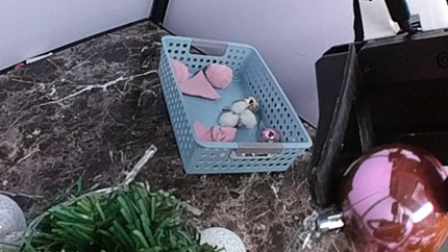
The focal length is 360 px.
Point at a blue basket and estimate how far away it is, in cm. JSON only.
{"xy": [246, 154], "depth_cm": 54.5}
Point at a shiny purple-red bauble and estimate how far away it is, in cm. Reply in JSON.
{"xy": [394, 190], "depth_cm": 10.5}
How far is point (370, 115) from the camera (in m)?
0.169
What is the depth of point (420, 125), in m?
0.155
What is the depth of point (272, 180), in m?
0.601
